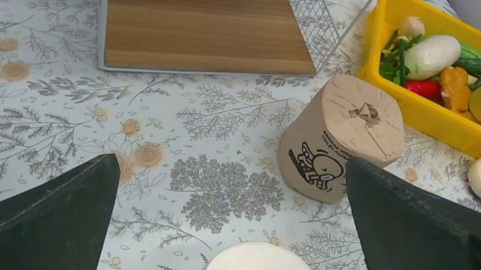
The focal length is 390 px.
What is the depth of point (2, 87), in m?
0.414
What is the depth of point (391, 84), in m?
0.517
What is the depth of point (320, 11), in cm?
66.6
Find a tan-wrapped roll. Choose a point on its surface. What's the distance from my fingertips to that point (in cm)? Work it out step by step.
Where the fingertips would meet: at (231, 166), depth ≈ 14.9 cm
Tan-wrapped roll: at (352, 119), depth ≈ 39.5 cm
Ahead = object depth − fingertip depth = 39.5 − 14.9 = 24.6 cm
Right of the fingertips ≈ 12.1 cm
Down from the fingertips ≈ -1.7 cm
Straight-line distance = √(ahead² + right² + down²) = √(24.6² + 12.1² + (-1.7)²) = 27.5 cm
